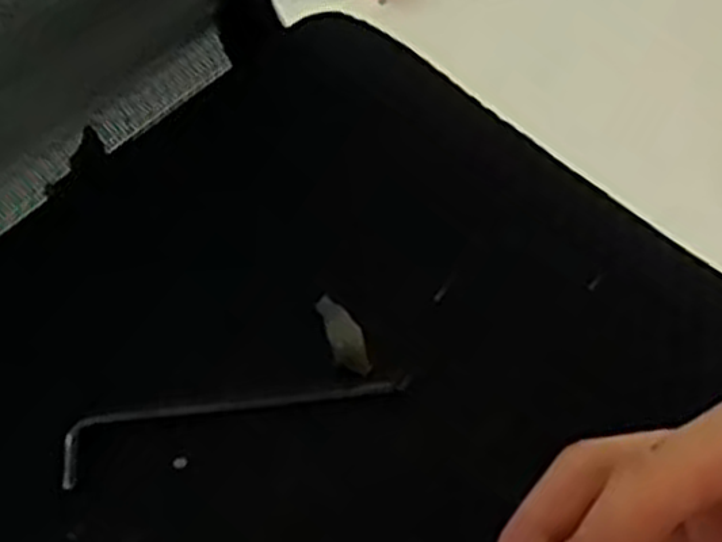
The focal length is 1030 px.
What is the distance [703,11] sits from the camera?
1014 mm

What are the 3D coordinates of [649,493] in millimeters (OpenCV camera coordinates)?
(59, 46, 211)

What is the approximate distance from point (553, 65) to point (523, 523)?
88.8 cm

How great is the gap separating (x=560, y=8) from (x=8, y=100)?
29.24 inches

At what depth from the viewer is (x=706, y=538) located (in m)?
0.242

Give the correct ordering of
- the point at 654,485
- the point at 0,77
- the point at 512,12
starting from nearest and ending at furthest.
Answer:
the point at 654,485, the point at 0,77, the point at 512,12

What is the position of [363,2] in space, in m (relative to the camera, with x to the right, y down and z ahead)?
(0.003, -0.266, 1.015)

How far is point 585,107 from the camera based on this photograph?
1063mm

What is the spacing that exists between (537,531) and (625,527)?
0.029 m

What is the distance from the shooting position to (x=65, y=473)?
0.319 m

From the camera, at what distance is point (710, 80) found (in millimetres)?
1037

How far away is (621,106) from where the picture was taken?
106.7 centimetres

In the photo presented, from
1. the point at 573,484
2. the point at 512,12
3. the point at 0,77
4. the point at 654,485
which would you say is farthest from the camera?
the point at 512,12

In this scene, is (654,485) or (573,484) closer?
(654,485)

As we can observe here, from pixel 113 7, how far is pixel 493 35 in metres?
0.689

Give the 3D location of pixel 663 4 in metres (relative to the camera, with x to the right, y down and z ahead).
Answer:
(0.299, -0.263, 1.021)

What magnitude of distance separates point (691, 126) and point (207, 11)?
2.445 feet

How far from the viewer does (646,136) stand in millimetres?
1078

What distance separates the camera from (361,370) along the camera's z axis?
13.21 inches

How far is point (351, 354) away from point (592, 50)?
0.799 m

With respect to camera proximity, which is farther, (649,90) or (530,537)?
(649,90)

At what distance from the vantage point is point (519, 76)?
106.5 cm

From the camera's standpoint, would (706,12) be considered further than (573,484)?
Yes
